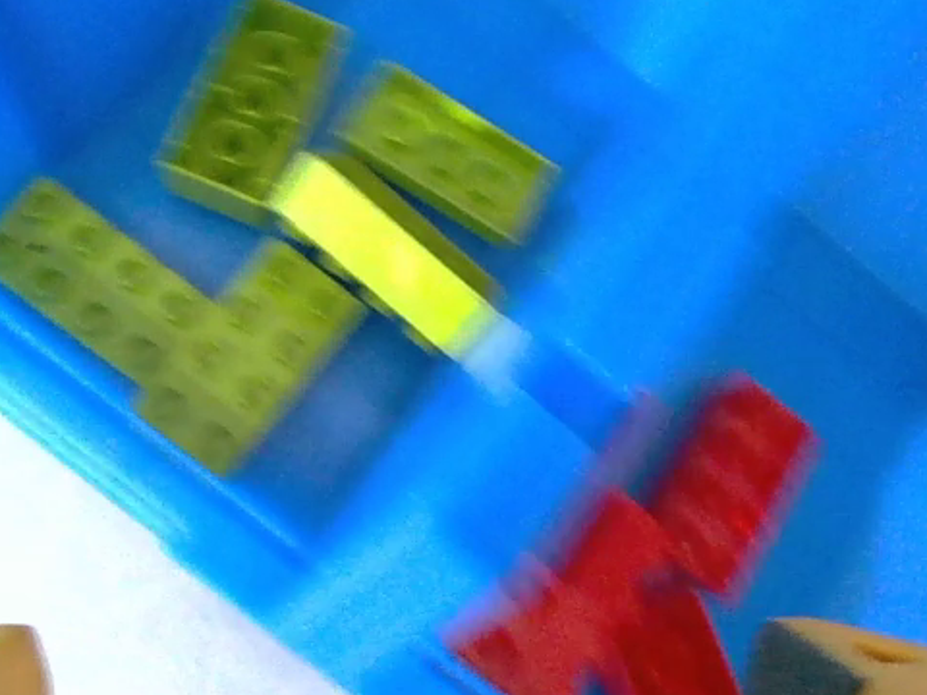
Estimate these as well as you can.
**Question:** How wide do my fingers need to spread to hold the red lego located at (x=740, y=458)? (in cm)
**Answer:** Roughly 3.3 cm.

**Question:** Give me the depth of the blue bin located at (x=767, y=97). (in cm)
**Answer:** Depth: 14.9 cm.

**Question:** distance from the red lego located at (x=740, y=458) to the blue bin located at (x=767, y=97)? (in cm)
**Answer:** The distance is about 12.2 cm.

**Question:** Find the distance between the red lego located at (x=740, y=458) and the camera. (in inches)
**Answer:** Approximately 9.2 in.

